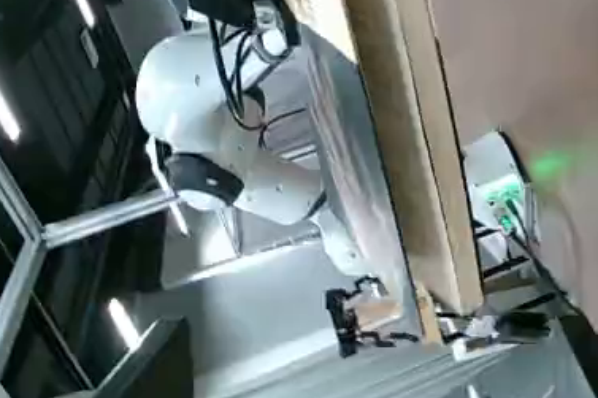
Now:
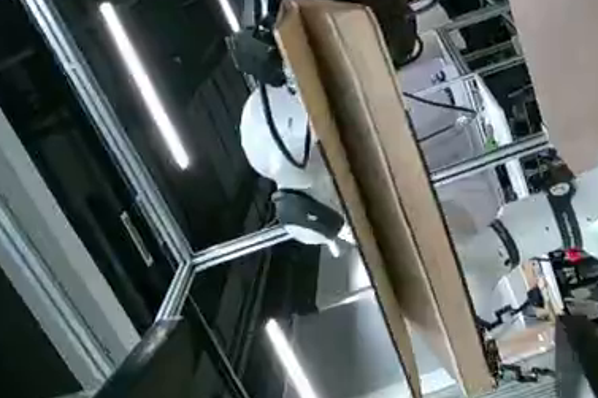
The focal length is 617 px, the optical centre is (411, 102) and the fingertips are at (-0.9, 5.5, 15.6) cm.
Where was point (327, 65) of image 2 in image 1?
out of view
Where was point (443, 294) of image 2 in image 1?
[451, 222]
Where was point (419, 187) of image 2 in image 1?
[441, 117]
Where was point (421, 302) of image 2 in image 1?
[427, 233]
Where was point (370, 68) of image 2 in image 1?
out of view
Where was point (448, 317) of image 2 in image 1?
[453, 243]
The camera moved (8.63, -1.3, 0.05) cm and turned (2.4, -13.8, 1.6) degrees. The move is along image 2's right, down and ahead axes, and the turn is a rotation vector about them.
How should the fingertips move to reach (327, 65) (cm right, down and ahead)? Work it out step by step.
Same point in image 1: out of view, so can't triangulate
Depth by eye ≈ 29.4 cm
Right of the camera = (x - centre x) * depth / focal length = (327 - 411) * 29.4 / 617 = -4.0 cm
Down from the camera = (y - centre y) * depth / focal length = (65 - 102) * 29.4 / 617 = -1.8 cm
Offset = (right, down, depth) - fingertips = (-4.0, -1.8, 29.4) - (-0.9, 5.5, 15.6) = (-3.1, -7.3, 13.8) cm
Between the fingers? no
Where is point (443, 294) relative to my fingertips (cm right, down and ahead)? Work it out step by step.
Same point in image 1: (451, 222)
Lens distortion: small
Without the rotation = (451, 222) rotated by (-2.4, 13.8, -1.6) degrees = (611, 252)
Parallax in x = 611 - 443 = 168 px
Pixels from centre = 611 - 411 = 200 px
Depth = (focal length * move right - pixels from centre * move ahead) / parallax = (617 * 8.63 - 200 * 0.05) / 168 = (5324.71 - 10) / 168 = 5314.71 / 168 = 31.6 cm
Right of the camera = (x - centre x) * depth / focal length = (443 - 411) * 31.6 / 617 = 1.6 cm
Down from the camera = (y - centre y) * depth / focal length = (294 - 102) * 31.6 / 617 = 9.8 cm
Offset = (right, down, depth) - fingertips = (1.6, 9.8, 31.6) - (-0.9, 5.5, 15.6) = (2.5, 4.3, 16.0) cm
Between the fingers? no
